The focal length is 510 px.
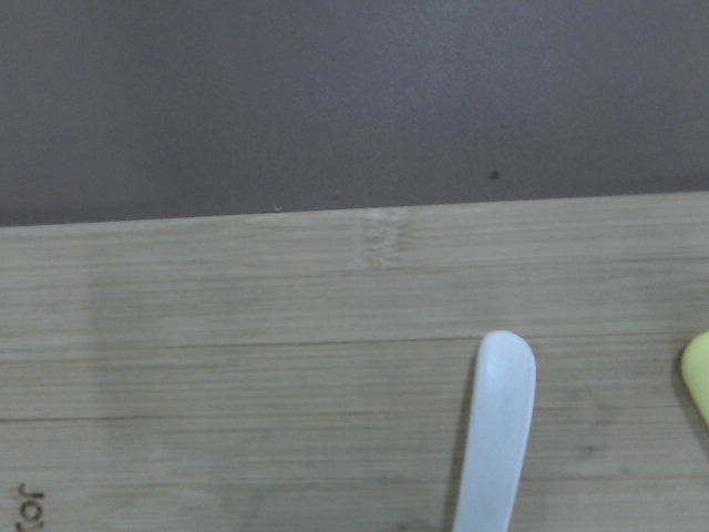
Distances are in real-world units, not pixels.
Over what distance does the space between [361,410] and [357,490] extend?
0.03 m

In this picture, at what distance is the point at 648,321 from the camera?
0.16 metres

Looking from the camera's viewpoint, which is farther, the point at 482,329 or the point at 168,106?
the point at 168,106

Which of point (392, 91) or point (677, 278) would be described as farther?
point (392, 91)

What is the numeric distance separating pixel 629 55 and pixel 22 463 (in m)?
0.24

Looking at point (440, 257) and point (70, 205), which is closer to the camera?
point (440, 257)

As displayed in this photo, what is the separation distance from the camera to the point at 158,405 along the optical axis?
0.553ft

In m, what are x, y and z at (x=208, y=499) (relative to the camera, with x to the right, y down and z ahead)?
(-0.048, 0.077, 0.168)

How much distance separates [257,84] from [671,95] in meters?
0.14

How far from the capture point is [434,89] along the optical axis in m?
0.18

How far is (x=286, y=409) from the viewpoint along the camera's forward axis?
166mm

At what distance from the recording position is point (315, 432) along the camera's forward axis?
0.544 ft

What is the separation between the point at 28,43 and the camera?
0.18 metres

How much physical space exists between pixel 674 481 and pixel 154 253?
0.18 meters

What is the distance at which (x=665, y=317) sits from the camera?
157 millimetres

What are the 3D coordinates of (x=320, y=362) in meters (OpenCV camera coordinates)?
(-0.011, 0.032, 0.166)

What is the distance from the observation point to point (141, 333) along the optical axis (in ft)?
0.55

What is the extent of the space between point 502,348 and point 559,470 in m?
0.04

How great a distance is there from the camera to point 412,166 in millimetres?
179

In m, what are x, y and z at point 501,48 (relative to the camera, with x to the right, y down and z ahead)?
(0.049, -0.073, 0.174)

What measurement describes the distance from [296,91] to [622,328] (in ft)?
0.44
